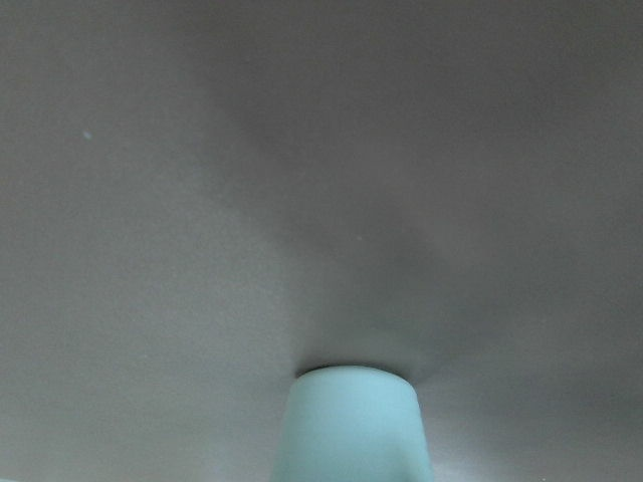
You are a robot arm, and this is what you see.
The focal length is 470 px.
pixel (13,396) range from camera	0.28 m
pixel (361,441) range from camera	0.18 m
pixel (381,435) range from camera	0.18 m
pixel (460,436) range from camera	0.29 m
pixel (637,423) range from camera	0.25 m
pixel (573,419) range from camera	0.25 m
